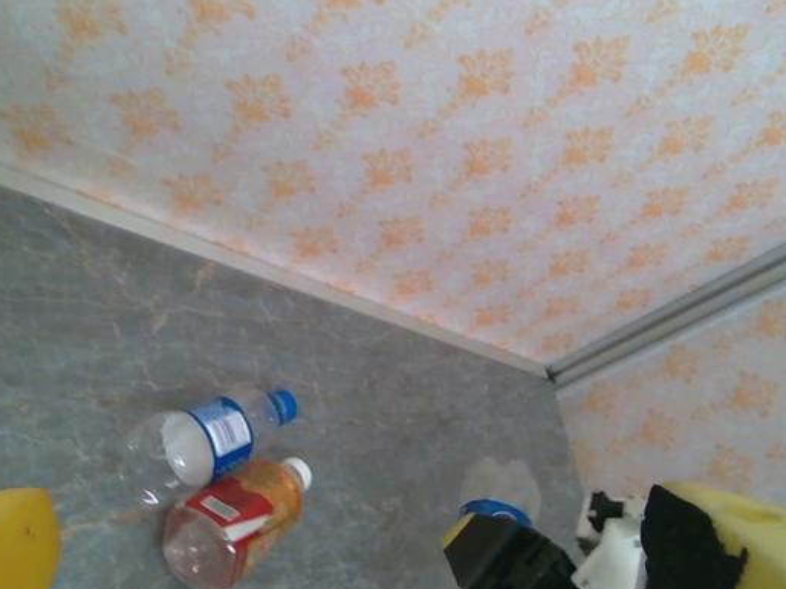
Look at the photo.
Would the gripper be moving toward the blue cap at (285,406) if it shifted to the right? No.
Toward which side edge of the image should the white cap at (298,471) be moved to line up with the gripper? Right.
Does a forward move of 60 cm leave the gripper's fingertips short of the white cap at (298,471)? No.
